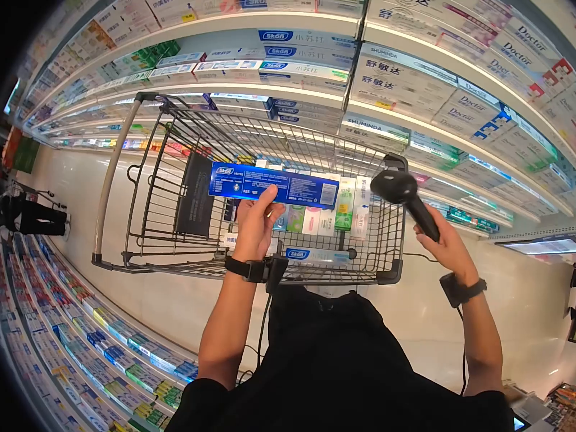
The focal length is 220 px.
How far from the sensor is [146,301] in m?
1.327

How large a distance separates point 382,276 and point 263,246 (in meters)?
0.331

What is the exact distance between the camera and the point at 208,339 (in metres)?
0.299

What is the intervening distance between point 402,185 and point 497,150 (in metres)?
0.460

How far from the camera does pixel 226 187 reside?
354 mm

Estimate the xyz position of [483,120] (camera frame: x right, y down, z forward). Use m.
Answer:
(0.471, -0.250, 0.349)

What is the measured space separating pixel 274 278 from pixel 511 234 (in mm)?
1455

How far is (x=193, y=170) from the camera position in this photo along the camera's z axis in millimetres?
670

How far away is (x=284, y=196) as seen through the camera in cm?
38.1

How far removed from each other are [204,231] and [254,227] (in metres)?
0.439

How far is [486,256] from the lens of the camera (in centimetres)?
122.1

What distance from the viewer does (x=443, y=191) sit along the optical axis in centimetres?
83.4

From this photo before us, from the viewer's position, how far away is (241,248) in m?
0.356

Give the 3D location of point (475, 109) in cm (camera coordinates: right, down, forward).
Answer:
(42.6, -26.2, 33.3)

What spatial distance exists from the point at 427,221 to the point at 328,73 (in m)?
0.412

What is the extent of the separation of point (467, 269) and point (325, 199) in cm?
28.8

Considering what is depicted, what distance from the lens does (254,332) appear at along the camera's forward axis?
777 millimetres

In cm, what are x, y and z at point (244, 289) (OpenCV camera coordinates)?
(-7.3, 12.0, 34.5)
